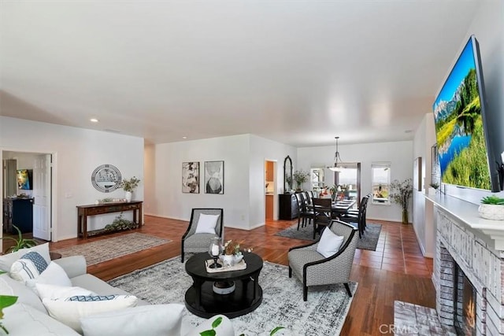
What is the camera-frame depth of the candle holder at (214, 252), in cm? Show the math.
Edges: (215, 236), (215, 268)
True size across the line of sight: about 37.0 cm
Apparent size = 268 - 236 = 32 px
Focal length: about 240 px
Depth = focal length * true size / apparent size = 240 * 37.0 / 32 = 277.5 cm
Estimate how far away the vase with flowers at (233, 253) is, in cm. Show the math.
Edges: (231, 240), (231, 266)
True size across the line of sight: about 31.6 cm
Apparent size = 266 - 240 = 26 px
Depth = focal length * true size / apparent size = 240 * 31.6 / 26 = 291.7 cm
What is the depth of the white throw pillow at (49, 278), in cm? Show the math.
Edges: (36, 293), (64, 270)
True size across the line of sight: about 26.9 cm
Apparent size = sqrt((64 - 36)^2 + (293 - 270)^2) = 36 px
Depth = focal length * true size / apparent size = 240 * 26.9 / 36 = 179.3 cm
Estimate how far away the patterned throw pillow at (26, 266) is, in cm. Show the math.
Edges: (14, 278), (42, 255)
True size across the line of sight: about 26.2 cm
Apparent size = sqrt((42 - 14)^2 + (278 - 255)^2) = 36 px
Depth = focal length * true size / apparent size = 240 * 26.2 / 36 = 174.7 cm
